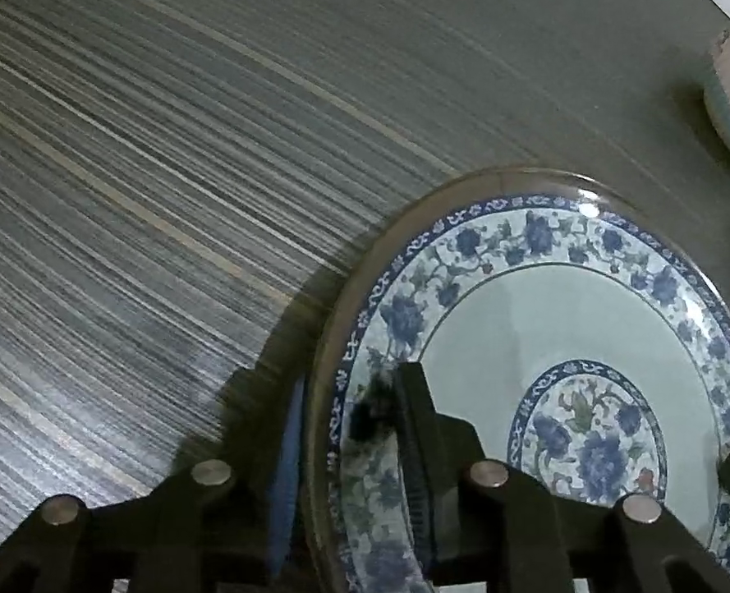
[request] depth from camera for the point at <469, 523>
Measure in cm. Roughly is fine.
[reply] 8 centimetres
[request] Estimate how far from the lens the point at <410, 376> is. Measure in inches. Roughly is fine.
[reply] 5 inches
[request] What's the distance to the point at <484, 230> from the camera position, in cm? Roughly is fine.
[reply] 16 centimetres
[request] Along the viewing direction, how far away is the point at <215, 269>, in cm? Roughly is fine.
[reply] 15 centimetres
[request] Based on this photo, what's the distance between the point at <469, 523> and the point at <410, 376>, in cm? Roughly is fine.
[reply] 5 centimetres
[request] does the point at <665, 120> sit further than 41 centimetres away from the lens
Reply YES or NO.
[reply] NO
